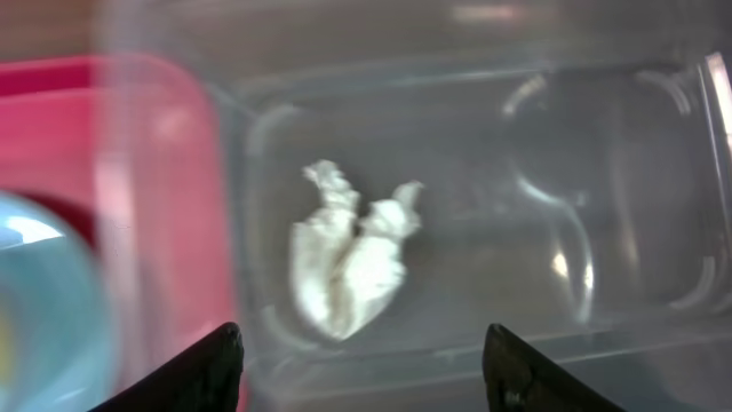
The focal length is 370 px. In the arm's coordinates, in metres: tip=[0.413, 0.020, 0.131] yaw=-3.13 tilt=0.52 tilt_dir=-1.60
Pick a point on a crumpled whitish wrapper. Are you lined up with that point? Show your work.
Crumpled whitish wrapper: at (349, 269)
Spot straight below the gripper: (358, 284)
Offset right in the image ≈ -0.005 m
Offset up in the image ≈ 0.009 m
Image right, in the arm's axes = (cos(yaw), sin(yaw)) = (cos(-3.13), sin(-3.13)) = (-1.000, -0.012)
Image up, in the arm's axes = (-sin(yaw), cos(yaw)) = (0.012, -1.000)
Move = offset right · image right + offset up · image up = -0.005 · (-1.000, -0.012) + 0.009 · (0.012, -1.000) = (0.005, -0.009) m
New position = tip + move = (0.413, 0.020) + (0.005, -0.009) = (0.418, 0.011) m
Length of the move = √(0.005² + (-0.009)²) = 0.010 m
Lined up (within 0.02 m)? 0.010 < 0.02, so yes
